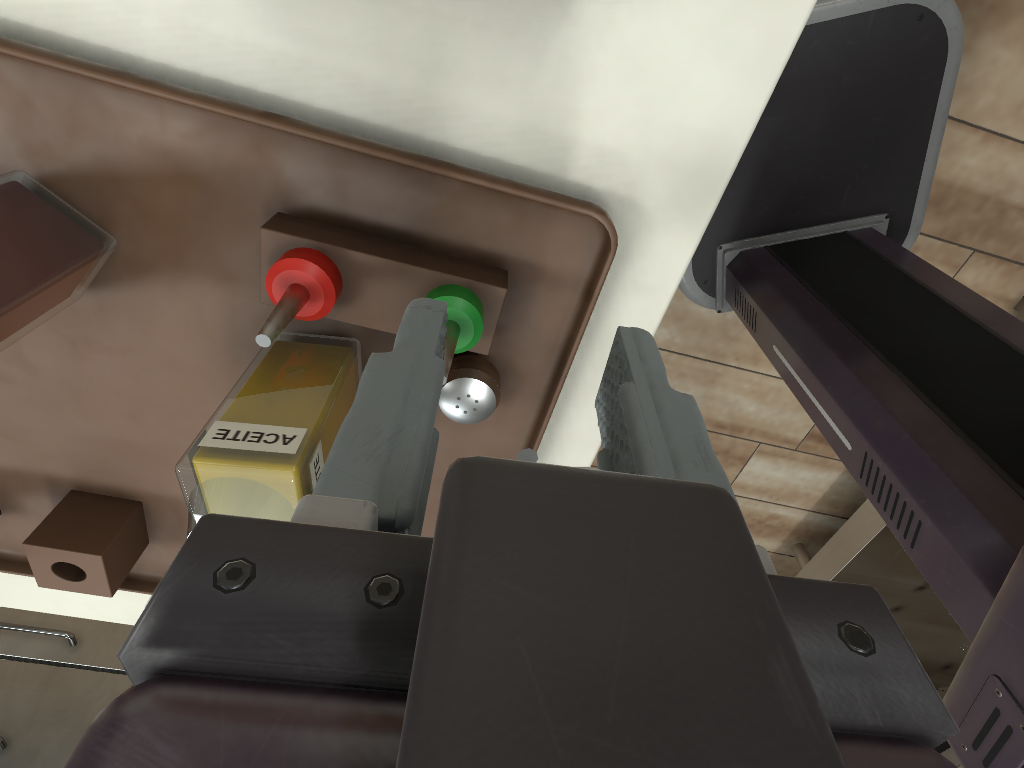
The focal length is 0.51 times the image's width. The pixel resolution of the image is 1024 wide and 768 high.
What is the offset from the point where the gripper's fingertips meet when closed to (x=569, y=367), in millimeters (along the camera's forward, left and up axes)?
(99, -23, -1)

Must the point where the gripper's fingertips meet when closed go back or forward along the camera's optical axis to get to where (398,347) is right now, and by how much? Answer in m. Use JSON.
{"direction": "back", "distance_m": 0.031}

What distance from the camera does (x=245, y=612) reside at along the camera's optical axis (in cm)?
6.1

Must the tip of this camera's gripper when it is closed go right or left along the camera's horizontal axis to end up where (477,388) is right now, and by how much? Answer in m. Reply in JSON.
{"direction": "left", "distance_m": 0.020}

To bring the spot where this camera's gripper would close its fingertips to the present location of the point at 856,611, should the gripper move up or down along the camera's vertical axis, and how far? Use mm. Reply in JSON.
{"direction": "down", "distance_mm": 40}

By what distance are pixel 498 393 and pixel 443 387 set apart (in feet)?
0.088

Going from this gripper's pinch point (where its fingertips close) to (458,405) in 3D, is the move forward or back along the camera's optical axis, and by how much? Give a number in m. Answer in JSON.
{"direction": "forward", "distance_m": 0.103}

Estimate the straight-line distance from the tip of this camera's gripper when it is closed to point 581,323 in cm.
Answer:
9.2

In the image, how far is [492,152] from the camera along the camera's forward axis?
0.217m

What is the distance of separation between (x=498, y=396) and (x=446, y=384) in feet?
0.086

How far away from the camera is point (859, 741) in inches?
2.40

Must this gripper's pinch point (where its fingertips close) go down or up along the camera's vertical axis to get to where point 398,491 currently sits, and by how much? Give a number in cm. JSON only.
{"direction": "down", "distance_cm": 2.7}

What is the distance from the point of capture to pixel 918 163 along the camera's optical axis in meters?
0.819

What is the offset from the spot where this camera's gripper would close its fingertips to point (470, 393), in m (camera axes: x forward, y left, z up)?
(0.099, 0.024, -0.013)

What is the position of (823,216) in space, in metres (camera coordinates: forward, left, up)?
(0.866, -0.498, 0.268)

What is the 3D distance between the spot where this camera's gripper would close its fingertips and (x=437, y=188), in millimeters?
101

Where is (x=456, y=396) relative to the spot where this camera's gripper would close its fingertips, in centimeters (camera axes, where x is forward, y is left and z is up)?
(10.0, 3.0, -1.5)

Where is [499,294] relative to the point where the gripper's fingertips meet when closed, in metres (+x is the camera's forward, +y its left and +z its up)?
(0.068, 0.009, 0.029)

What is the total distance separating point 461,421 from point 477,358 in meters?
0.032

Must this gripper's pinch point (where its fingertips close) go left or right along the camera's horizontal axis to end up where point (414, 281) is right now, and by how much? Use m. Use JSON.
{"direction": "left", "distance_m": 0.044}
